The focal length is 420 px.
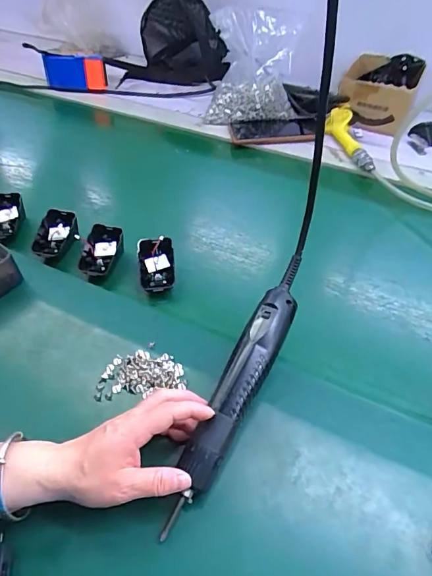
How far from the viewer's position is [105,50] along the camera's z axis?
1.085m

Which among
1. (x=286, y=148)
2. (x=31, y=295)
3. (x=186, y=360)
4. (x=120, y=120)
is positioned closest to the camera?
(x=186, y=360)

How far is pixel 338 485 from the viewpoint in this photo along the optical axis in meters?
0.373

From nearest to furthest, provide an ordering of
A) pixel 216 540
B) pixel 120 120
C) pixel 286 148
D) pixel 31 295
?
pixel 216 540, pixel 31 295, pixel 286 148, pixel 120 120

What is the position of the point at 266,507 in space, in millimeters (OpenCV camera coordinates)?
(43, 187, 361)

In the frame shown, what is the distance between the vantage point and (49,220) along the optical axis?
0.581 m

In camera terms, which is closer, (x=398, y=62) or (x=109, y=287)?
(x=109, y=287)

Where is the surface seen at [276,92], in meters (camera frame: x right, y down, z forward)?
(0.113, -0.362, 0.784)

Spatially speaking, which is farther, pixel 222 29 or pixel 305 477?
pixel 222 29

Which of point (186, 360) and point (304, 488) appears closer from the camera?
point (304, 488)

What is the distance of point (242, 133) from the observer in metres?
0.820

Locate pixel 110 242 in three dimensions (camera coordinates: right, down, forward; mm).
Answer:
(-135, -59, 545)

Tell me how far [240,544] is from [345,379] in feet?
0.641

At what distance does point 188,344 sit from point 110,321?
0.098 meters

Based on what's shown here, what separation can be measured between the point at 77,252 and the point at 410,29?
0.783m

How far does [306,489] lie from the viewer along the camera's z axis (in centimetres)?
37.0

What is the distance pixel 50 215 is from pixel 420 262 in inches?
20.79

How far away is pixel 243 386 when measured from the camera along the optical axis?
14.96 inches

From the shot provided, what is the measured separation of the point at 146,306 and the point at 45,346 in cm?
12.4

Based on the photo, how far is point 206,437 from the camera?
0.359m

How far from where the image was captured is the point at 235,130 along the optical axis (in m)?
0.817

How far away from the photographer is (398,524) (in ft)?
1.148

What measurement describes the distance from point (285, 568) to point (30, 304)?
15.50 inches
